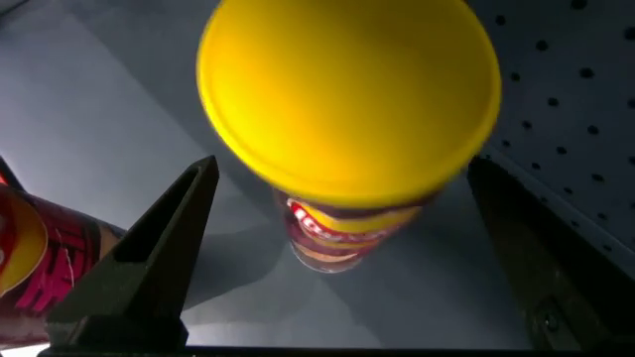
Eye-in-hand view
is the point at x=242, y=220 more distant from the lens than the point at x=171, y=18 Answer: No
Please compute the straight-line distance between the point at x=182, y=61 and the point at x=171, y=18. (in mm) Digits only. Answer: 66
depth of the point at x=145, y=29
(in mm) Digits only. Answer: 354
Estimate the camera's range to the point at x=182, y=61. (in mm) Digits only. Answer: 337
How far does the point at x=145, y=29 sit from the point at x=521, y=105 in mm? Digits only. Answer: 373
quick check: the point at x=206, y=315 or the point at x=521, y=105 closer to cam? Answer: point at x=521, y=105
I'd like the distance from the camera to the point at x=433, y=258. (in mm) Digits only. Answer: 264
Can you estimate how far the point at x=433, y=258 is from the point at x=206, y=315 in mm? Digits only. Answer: 183
